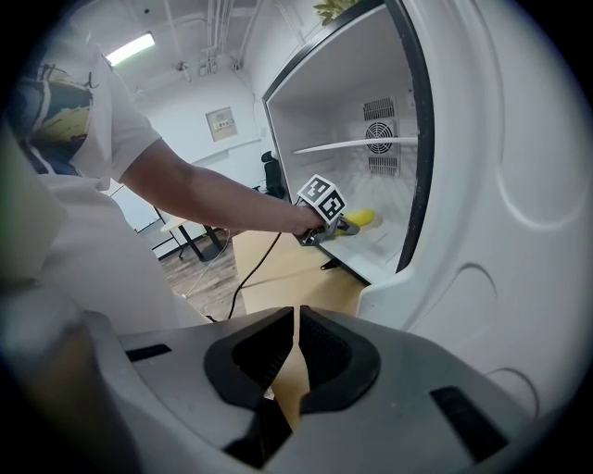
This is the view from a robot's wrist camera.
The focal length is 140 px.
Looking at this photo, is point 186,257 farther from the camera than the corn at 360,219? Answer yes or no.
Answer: yes
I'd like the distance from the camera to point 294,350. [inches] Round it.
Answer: Maybe 9 inches.
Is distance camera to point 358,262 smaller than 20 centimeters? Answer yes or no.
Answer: no
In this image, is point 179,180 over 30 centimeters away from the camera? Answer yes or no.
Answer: no
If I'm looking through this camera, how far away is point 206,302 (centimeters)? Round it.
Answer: Estimated at 128 centimeters.
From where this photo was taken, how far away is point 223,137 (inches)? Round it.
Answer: That's 80 inches.
